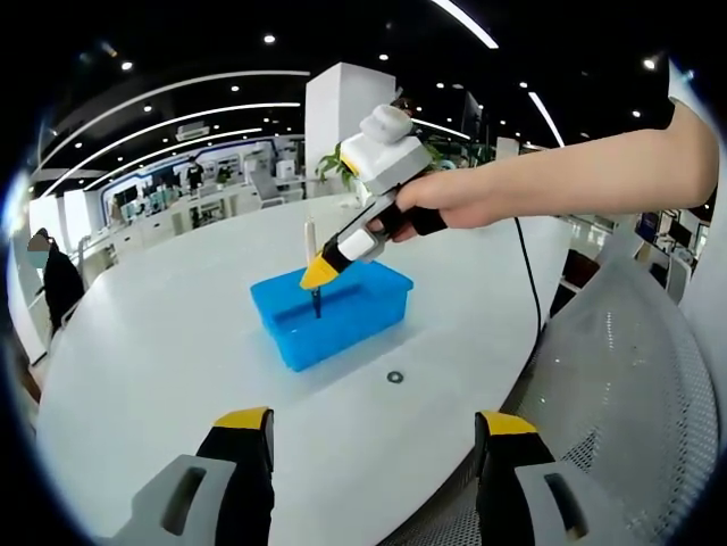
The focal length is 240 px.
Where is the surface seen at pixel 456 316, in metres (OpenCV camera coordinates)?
(0.108, 0.028, 0.314)

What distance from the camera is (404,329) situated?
0.292 meters

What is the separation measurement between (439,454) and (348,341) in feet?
0.487

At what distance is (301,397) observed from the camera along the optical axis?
204mm

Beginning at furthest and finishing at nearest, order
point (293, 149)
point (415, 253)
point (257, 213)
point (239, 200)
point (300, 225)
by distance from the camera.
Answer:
1. point (293, 149)
2. point (239, 200)
3. point (257, 213)
4. point (300, 225)
5. point (415, 253)

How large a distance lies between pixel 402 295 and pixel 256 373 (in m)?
0.189

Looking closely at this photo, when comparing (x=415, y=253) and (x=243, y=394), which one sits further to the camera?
(x=415, y=253)

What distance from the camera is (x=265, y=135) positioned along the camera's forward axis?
12.519 ft

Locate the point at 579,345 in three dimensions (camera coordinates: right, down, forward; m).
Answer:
(0.273, 0.066, 0.232)

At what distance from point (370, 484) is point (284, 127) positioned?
5.580 m

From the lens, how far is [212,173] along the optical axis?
3596mm

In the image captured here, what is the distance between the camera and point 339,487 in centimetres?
13.3

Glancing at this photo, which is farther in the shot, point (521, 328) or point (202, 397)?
point (521, 328)

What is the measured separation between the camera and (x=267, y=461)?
0.233ft

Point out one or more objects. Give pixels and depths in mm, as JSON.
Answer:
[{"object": "single washer", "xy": [394, 377], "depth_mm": 229}, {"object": "container", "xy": [342, 324], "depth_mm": 237}]

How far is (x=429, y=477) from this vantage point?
0.460ft

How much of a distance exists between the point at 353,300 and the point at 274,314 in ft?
0.374

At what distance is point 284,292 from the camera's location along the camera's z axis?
0.298 meters
